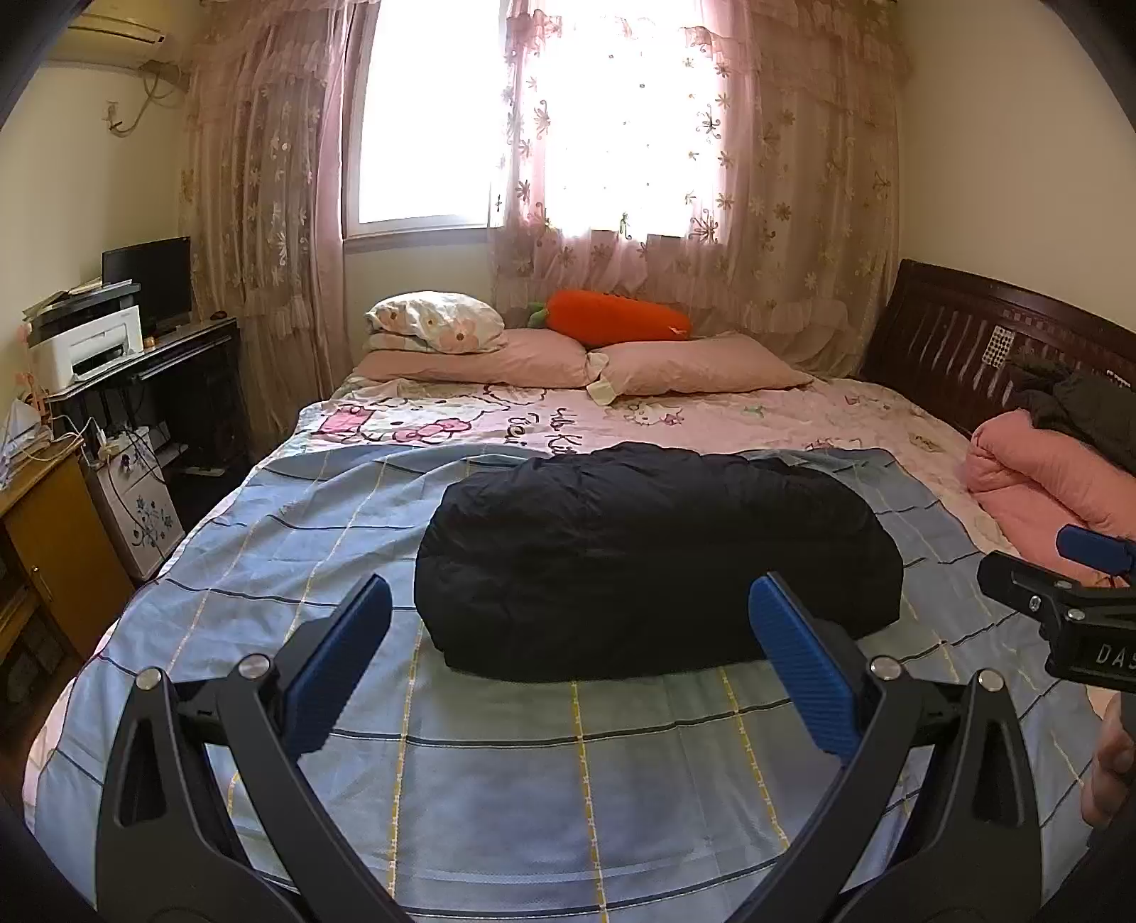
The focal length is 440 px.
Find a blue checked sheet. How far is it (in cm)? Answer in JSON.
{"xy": [498, 767], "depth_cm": 29.1}
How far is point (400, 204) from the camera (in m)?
1.357
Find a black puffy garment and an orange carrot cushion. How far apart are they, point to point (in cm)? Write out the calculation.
Black puffy garment: at (654, 561), depth ≈ 39.1 cm
Orange carrot cushion: at (611, 317), depth ≈ 133.6 cm
Offset across the image ≈ 53.0 cm
Depth offset = 133.6 - 39.1 = 94.5 cm
Distance = √(offset across the image² + depth offset²) = √(53.0² + 94.5²) = 108.3 cm
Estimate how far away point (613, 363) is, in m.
1.147
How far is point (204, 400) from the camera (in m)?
1.224
